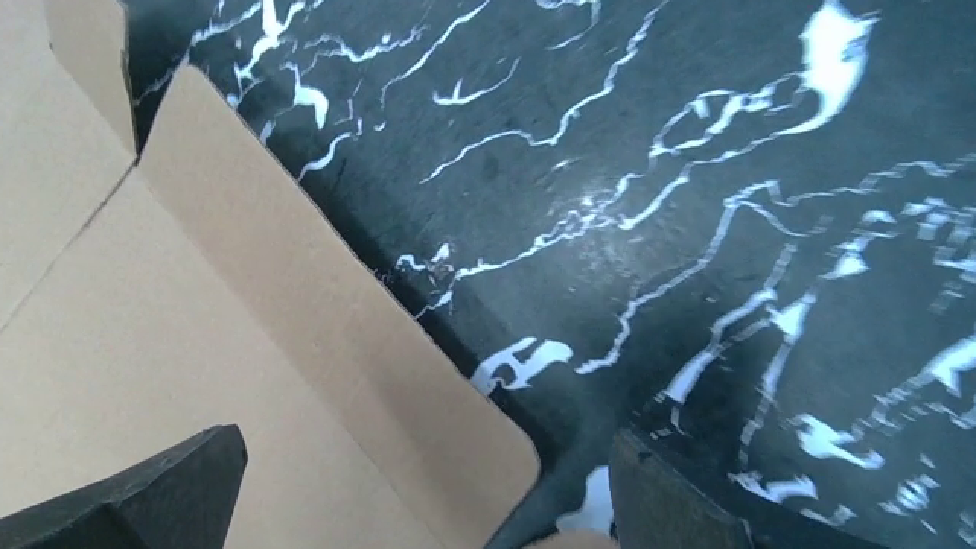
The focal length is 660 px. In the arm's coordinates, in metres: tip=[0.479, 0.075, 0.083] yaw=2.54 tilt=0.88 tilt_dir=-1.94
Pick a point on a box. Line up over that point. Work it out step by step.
Box: at (84, 300)
Spot straight below the gripper: (475, 416)
Offset right in the picture: about -0.149 m
Offset up in the picture: about 0.039 m
Picture right, in the arm's axes = (cos(yaw), sin(yaw)) = (cos(2.54), sin(2.54)) = (-0.824, 0.566)
Picture up, in the arm's axes = (-sin(yaw), cos(yaw)) = (-0.566, -0.824)
Move = offset right * picture right + offset up * picture up = -0.149 * (-0.824, 0.566) + 0.039 * (-0.566, -0.824) = (0.101, -0.116) m
New position = tip + move = (0.479, 0.075) + (0.101, -0.116) = (0.580, -0.041) m
Distance to move = sqrt(0.101^2 + (-0.116)^2) = 0.154 m
Already lined up (within 0.02 m)? 0.154 >= 0.02, so no
